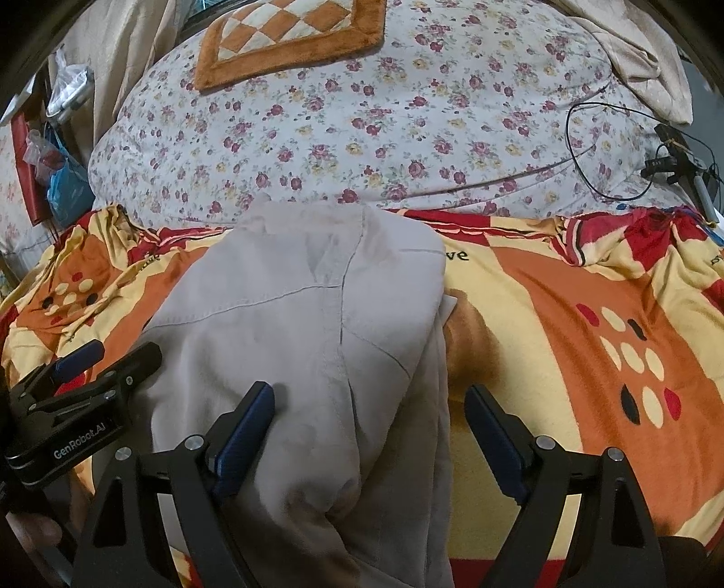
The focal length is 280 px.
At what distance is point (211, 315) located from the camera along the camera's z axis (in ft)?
0.508

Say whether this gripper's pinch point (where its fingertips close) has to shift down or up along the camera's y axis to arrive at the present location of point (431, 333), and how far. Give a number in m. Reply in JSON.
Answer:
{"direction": "up", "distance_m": 0.024}

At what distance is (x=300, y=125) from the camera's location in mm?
398

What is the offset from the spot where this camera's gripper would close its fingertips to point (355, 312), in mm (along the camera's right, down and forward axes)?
(-7, -35, 7)

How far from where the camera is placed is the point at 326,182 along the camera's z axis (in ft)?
1.335

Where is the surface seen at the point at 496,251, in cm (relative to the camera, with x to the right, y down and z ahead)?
(16.0, -7.2, 31.3)

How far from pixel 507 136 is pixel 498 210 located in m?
0.134

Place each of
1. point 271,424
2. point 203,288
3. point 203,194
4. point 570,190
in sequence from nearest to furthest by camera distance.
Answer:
1. point 271,424
2. point 203,288
3. point 570,190
4. point 203,194

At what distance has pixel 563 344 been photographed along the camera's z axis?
18.4cm

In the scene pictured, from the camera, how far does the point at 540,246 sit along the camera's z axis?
1.071ft

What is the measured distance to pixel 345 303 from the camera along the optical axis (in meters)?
0.142

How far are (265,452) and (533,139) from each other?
20.71 inches

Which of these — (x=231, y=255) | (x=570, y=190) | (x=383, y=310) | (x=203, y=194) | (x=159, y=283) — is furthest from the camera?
(x=203, y=194)

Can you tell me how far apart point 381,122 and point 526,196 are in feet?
0.862

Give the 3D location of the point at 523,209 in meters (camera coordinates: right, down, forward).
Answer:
(0.255, -0.163, 0.382)

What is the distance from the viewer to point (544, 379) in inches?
6.62

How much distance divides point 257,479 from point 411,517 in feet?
0.189

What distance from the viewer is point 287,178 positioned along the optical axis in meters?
0.412

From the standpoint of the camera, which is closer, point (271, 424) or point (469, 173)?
point (271, 424)

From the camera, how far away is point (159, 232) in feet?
1.535

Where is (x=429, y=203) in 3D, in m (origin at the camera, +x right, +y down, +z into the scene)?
(0.096, -0.164, 0.401)

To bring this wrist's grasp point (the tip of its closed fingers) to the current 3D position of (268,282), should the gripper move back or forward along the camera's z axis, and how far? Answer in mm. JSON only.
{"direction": "forward", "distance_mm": 38}

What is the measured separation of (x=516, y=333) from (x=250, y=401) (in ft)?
0.655

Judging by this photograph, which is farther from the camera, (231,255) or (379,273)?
(231,255)

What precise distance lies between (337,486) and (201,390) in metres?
0.080

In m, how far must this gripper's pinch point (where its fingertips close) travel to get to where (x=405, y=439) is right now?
0.033

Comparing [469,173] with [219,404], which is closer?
[219,404]
